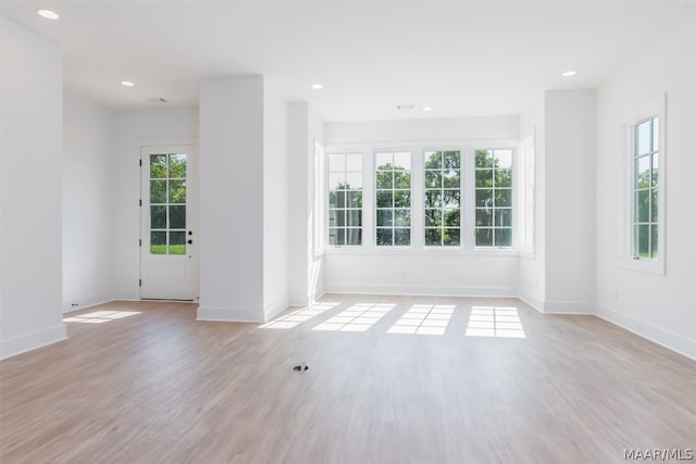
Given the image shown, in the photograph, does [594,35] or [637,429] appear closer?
[637,429]

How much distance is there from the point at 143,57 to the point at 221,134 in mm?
1144

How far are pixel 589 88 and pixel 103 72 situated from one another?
623cm

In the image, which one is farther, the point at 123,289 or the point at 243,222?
the point at 123,289

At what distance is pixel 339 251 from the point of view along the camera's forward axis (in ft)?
23.4

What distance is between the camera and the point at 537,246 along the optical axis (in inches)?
229

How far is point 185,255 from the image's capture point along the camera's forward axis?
6.38 meters

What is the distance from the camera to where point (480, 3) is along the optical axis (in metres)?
3.27

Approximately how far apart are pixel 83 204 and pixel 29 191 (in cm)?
233

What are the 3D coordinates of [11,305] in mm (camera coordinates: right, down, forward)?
(-3037, 667, 3607)

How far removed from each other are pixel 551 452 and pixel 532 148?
5.11 metres

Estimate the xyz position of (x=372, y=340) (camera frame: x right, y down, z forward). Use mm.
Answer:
(254, 1130, 4152)

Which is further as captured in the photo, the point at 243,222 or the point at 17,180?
the point at 243,222

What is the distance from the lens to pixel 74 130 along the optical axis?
582 centimetres

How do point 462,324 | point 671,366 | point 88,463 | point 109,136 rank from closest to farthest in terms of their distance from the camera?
1. point 88,463
2. point 671,366
3. point 462,324
4. point 109,136

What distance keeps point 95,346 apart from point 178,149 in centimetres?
350

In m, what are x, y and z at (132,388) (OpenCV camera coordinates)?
(-1.58, 1.14, 2.92)

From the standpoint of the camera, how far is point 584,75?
4.88 meters

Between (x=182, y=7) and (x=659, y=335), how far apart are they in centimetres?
544

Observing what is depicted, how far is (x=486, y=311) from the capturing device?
5.59 m

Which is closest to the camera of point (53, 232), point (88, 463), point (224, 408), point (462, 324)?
point (88, 463)

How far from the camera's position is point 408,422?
7.86ft

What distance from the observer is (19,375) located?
3148 millimetres
